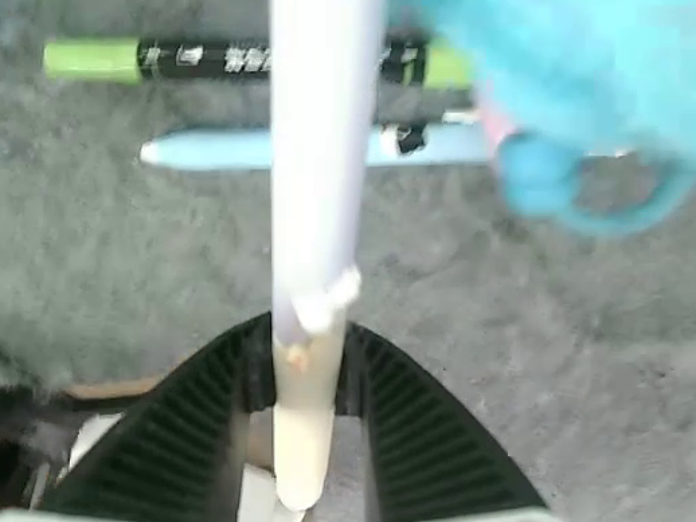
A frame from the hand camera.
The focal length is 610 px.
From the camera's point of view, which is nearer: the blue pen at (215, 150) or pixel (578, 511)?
blue pen at (215, 150)
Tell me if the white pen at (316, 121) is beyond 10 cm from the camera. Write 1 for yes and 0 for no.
0
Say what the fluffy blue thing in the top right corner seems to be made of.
It seems to be made of soft, fuzzy fabric or plush.
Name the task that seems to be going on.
Picking up or placing pens
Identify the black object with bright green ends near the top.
It looks like a marker pen with green ends.
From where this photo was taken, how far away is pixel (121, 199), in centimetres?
19.4
